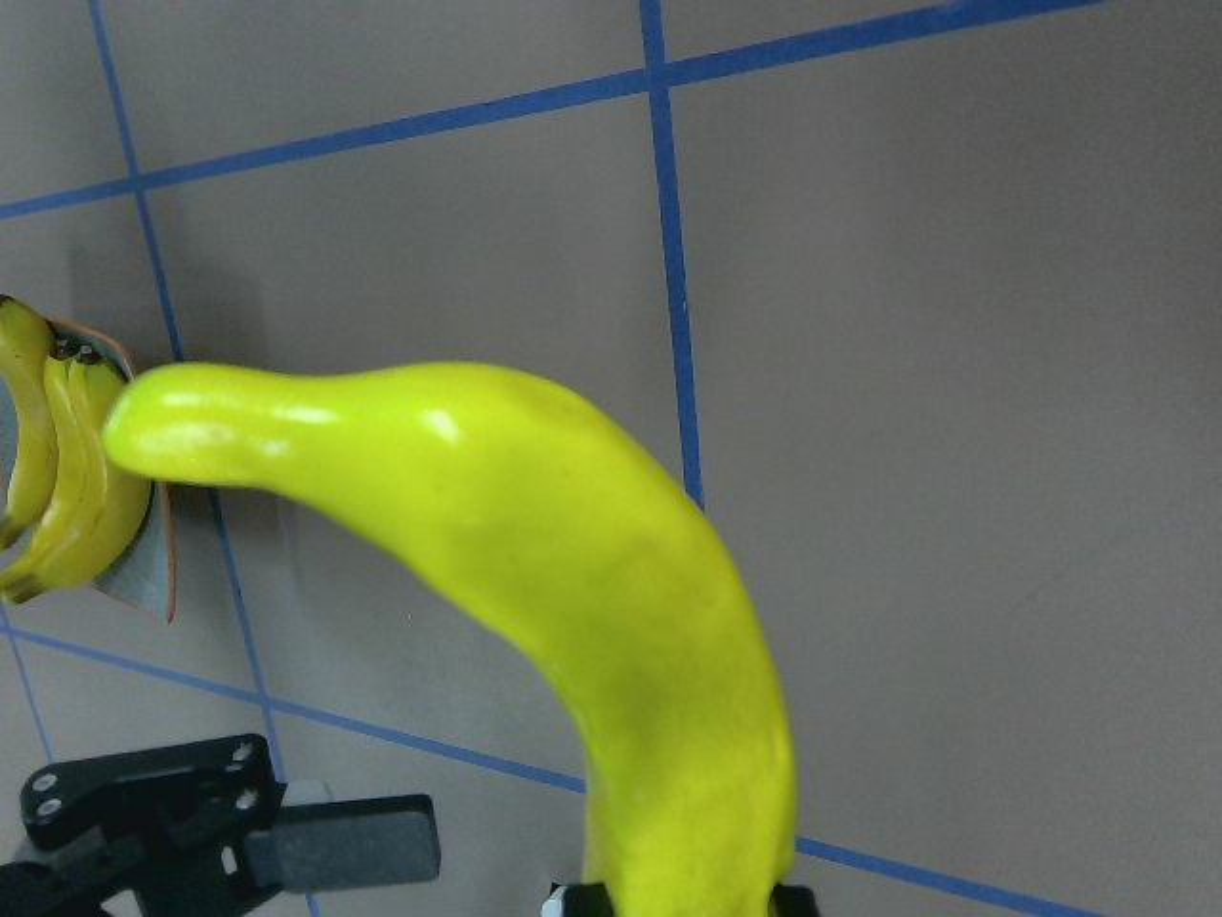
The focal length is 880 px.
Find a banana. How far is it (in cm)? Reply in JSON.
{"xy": [482, 472], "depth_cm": 11.2}
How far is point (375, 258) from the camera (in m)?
0.513
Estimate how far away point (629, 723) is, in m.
0.129
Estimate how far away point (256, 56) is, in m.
0.513
